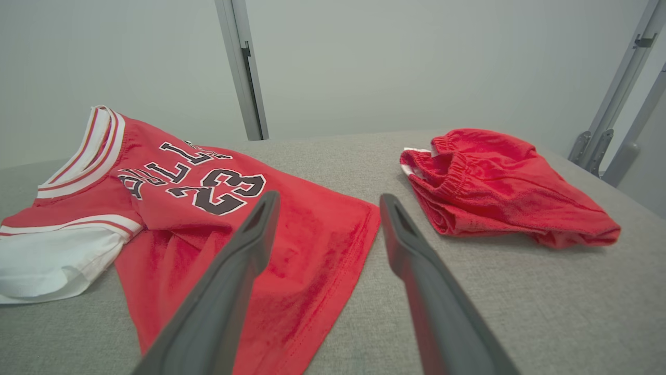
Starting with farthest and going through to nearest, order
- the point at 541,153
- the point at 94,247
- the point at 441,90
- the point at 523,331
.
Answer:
1. the point at 441,90
2. the point at 541,153
3. the point at 94,247
4. the point at 523,331

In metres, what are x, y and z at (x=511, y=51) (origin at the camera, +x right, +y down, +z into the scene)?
(0.455, -0.335, 0.629)

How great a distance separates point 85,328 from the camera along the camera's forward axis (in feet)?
0.57

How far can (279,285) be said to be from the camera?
0.586 feet

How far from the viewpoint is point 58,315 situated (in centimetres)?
18.3

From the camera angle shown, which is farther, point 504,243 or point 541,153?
point 541,153

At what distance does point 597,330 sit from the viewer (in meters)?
0.16

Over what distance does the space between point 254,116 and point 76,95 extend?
47.9 centimetres

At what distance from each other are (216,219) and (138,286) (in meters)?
0.08

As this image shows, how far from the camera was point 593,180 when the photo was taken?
0.32 metres

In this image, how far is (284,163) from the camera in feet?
1.17

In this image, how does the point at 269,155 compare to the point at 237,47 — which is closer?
the point at 269,155

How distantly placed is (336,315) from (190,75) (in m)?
0.70

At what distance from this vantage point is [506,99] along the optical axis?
2.280ft

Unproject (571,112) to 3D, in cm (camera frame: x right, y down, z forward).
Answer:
(69.6, -20.7, 71.1)

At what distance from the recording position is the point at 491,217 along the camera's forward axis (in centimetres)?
21.1

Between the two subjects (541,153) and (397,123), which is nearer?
(541,153)

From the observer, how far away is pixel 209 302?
0.06 m

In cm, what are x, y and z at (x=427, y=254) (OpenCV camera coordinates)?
(2.9, 2.1, 7.6)

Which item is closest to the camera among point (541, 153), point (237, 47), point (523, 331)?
point (523, 331)

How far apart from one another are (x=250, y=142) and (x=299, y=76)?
30.4cm

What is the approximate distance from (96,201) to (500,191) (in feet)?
1.29

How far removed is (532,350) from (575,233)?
0.356ft
